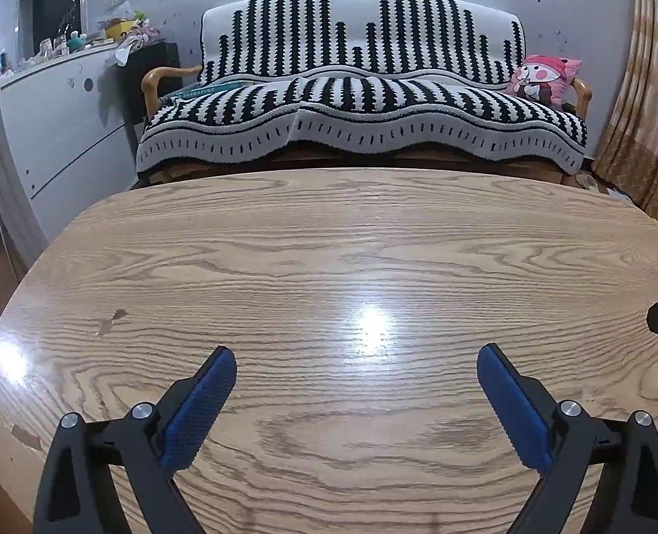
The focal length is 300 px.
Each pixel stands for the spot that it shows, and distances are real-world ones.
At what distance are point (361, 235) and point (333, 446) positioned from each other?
0.212 metres

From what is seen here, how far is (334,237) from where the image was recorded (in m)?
0.313

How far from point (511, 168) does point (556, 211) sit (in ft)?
2.091

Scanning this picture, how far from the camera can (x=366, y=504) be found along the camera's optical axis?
0.435 ft

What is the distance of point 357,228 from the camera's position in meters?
0.322

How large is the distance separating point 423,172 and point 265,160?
0.591 meters

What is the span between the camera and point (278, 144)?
2.735ft

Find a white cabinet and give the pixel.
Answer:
(60, 133)

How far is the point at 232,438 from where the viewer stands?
0.166 metres

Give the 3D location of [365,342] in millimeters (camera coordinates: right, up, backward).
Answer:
(27, -57, -218)

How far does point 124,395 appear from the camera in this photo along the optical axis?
0.184 metres

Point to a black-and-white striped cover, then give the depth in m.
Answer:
(362, 109), 0.775 m

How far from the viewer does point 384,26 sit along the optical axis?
1.002 meters

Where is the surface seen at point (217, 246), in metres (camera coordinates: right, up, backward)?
(-0.123, 0.023, -0.315)

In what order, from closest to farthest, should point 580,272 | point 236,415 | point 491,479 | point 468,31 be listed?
1. point 491,479
2. point 236,415
3. point 580,272
4. point 468,31

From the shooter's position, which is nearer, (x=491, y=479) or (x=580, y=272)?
(x=491, y=479)

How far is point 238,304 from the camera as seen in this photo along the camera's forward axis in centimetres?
25.1

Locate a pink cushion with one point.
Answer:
(543, 80)

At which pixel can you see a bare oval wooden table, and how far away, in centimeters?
(353, 250), 29.6 centimeters

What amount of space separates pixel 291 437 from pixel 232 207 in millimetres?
293

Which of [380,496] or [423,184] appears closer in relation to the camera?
[380,496]
